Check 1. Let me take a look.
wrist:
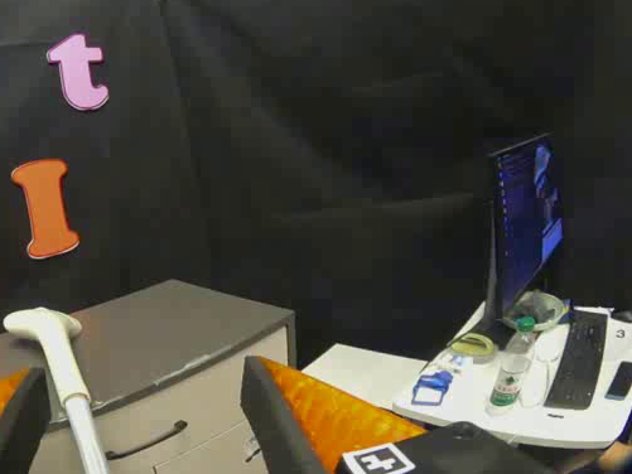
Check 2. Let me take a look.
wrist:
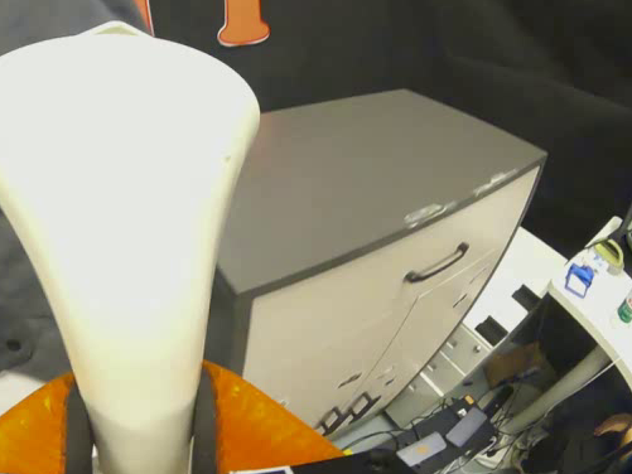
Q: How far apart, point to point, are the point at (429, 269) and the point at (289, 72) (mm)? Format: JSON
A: {"result_mm": 872}
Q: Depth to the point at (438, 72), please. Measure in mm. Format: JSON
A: {"result_mm": 1210}
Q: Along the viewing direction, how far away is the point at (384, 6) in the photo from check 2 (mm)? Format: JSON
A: {"result_mm": 1157}
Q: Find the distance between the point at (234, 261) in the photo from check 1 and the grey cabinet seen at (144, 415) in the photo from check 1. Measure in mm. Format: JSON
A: {"result_mm": 1028}
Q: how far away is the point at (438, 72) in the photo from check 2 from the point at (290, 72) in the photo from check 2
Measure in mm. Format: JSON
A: {"result_mm": 515}
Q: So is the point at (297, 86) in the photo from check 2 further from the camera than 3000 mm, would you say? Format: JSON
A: {"result": false}
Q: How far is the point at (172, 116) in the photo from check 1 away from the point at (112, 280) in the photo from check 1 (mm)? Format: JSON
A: {"result_mm": 671}
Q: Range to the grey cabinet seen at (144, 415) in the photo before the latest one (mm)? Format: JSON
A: {"result_mm": 391}
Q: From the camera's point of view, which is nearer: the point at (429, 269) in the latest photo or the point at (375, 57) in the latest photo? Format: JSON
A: {"result": "point at (429, 269) in the latest photo"}
